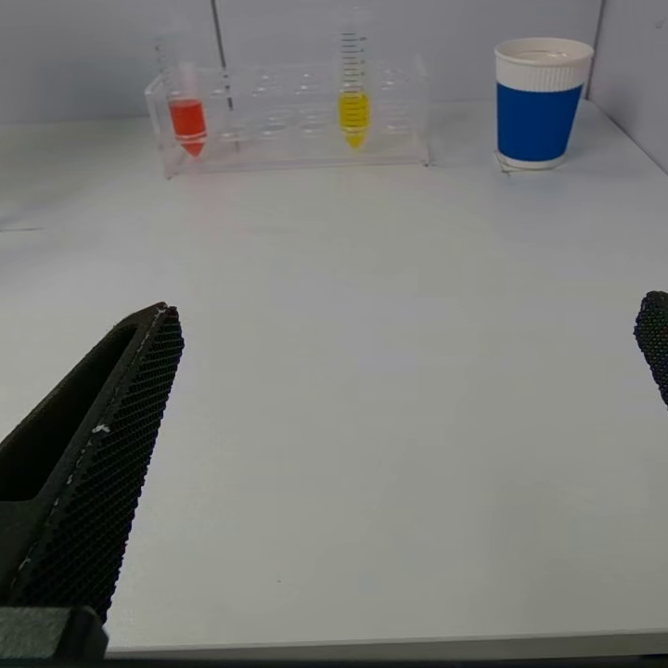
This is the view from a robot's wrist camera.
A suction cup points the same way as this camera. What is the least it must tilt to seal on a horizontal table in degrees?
52 deg.

